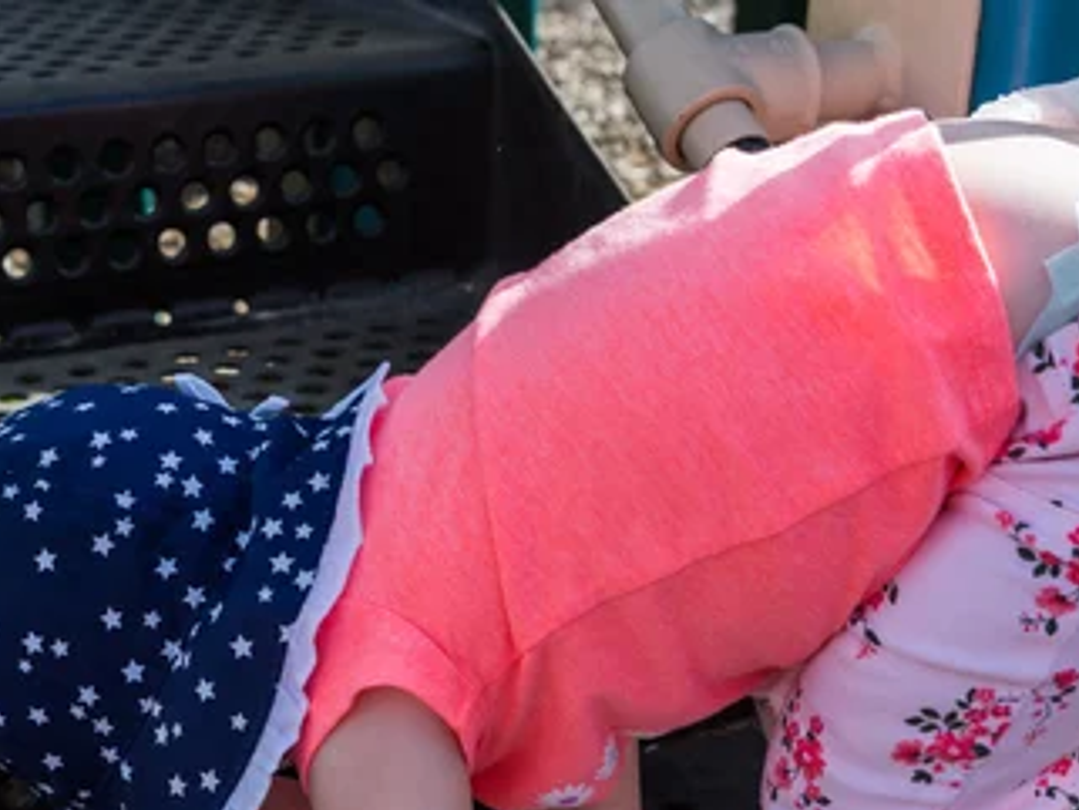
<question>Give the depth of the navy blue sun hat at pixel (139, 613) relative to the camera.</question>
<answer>About 115.8 cm.</answer>
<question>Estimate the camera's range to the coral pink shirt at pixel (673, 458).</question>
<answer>Approximately 113.6 cm.</answer>
